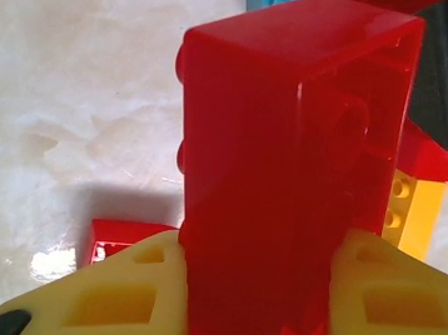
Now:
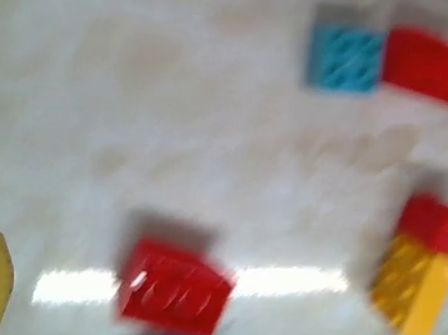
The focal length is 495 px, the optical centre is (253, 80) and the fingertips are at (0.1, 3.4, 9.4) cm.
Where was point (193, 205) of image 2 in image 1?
[146, 173]
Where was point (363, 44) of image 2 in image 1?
out of view
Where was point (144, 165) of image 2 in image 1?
[82, 136]
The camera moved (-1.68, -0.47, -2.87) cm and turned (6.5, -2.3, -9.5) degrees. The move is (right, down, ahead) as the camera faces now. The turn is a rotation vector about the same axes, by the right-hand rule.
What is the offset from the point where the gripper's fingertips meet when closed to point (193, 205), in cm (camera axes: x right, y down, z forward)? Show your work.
Same point in image 1: (146, 173)
Lens distortion: small
Without the rotation = (146, 173) rotated by (-6.5, 2.3, 9.5) degrees = (145, 213)
Disparity in x = 145 - 193 = -48 px
Pixels from centre = 145 - 253 = -108 px
Depth = (focal length * move right - pixels from centre * move ahead) / disparity = (495 * (-1.68) - (-108) * (-2.87)) / (-48) = (-831.6 - 309.96) / (-48) = -1141.56 / (-48) = 23.8 cm
Right of the camera = (x - centre x) * depth / focal length = (193 - 253) * 23.8 / 495 = -2.9 cm
Down from the camera = (y - centre y) * depth / focal length = (205 - 80) * 23.8 / 495 = 6.0 cm
From the fingertips = (right, down, depth) - fingertips = (-2.9, 6.0, 23.8) - (0.1, 3.4, 9.4) = (-3.0, 2.6, 14.4) cm
Is that point where the fingertips would close? no
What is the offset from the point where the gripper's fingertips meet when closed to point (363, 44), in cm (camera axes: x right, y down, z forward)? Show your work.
Same point in image 1: out of view, so can't triangulate
Depth: about 23.7 cm
Right of the camera = (x - centre x) * depth / focal length = (363 - 253) * 23.7 / 495 = 5.3 cm
Down from the camera = (y - centre y) * depth / focal length = (44 - 80) * 23.7 / 495 = -1.7 cm
From the fingertips = (right, down, depth) - fingertips = (5.3, -1.7, 23.7) - (0.1, 3.4, 9.4) = (5.2, -5.1, 14.3) cm
Is that point where the fingertips would close? no
